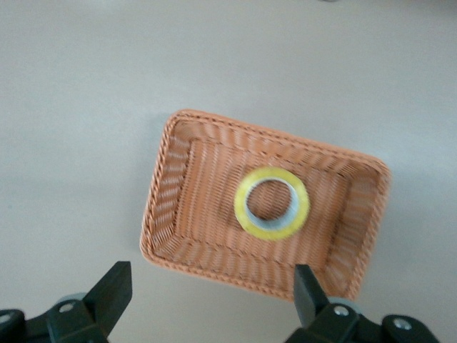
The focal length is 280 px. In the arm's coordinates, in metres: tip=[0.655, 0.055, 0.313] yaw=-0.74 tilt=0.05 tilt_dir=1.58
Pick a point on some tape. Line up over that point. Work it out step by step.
Tape: pixel (271, 203)
Going straight down, the gripper lands at: (231, 201)
Offset right in the picture ~ 0.069 m
Offset up in the picture ~ -0.005 m
Picture right, in the arm's axes = (cos(yaw), sin(yaw)) = (cos(-0.74), sin(-0.74)) = (0.738, -0.674)
Picture up, in the arm's axes = (-sin(yaw), cos(yaw)) = (0.674, 0.738)
Move = offset right * picture right + offset up * picture up = 0.069 * (0.738, -0.674) + (-0.005) * (0.674, 0.738) = (0.048, -0.050) m
New position = tip + move = (0.655, 0.055) + (0.048, -0.050) = (0.703, 0.005) m
Distance to move = sqrt(0.048**2 + (-0.050)**2) = 0.069 m
Lined up before moving (within 0.02 m)? 0.069 >= 0.02, so no
